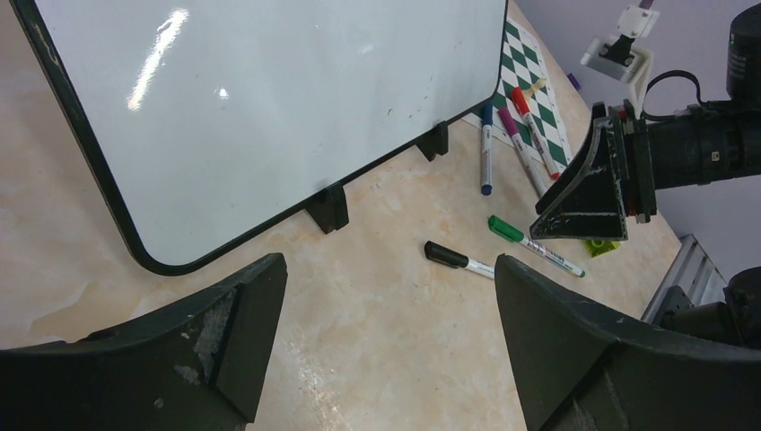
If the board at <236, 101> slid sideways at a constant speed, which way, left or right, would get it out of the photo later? right
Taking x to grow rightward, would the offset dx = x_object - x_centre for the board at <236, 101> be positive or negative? negative
